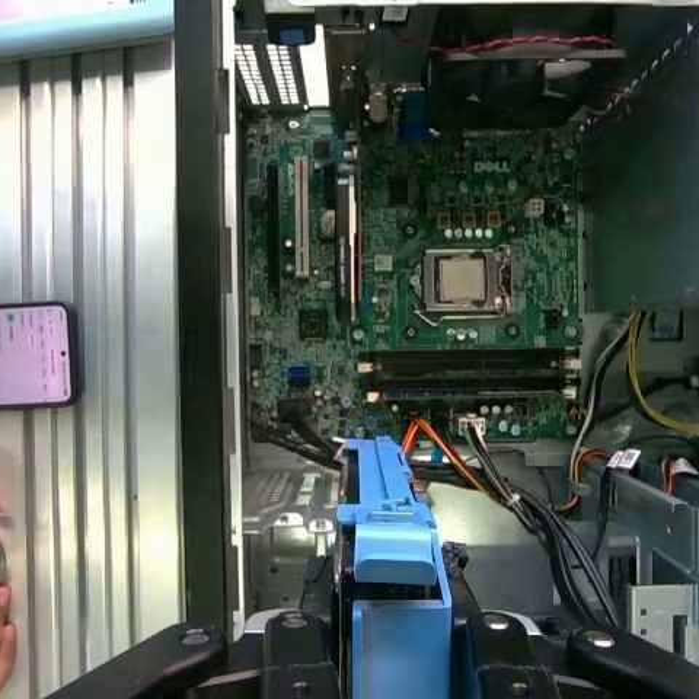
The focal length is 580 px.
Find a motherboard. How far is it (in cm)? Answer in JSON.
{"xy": [412, 265], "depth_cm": 42.4}
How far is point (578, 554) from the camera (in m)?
0.350
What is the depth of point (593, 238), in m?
0.422
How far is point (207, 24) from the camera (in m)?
0.266
